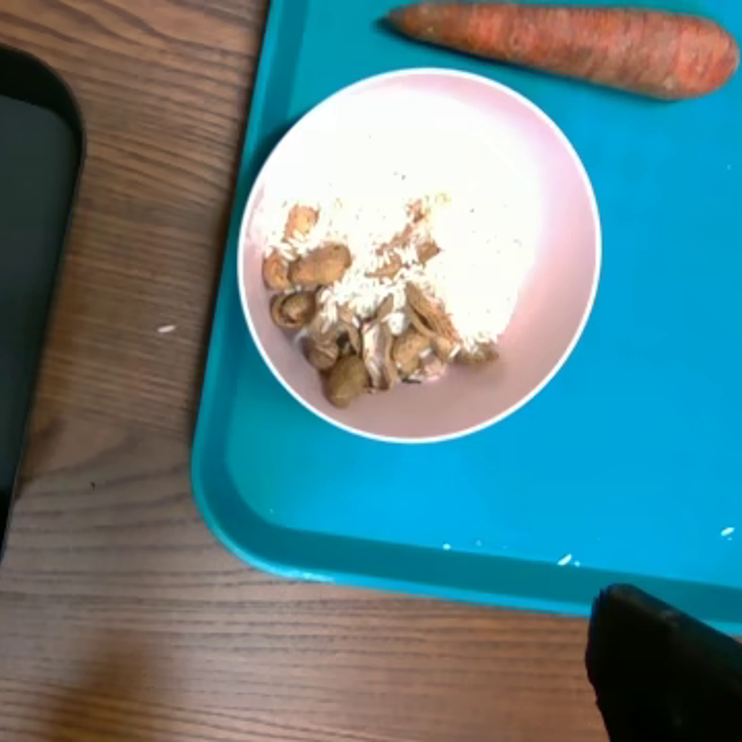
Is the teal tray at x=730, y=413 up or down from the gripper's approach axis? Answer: down
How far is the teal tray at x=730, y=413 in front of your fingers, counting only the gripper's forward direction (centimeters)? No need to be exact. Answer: ~18 centimeters
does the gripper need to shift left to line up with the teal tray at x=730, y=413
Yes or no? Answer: no
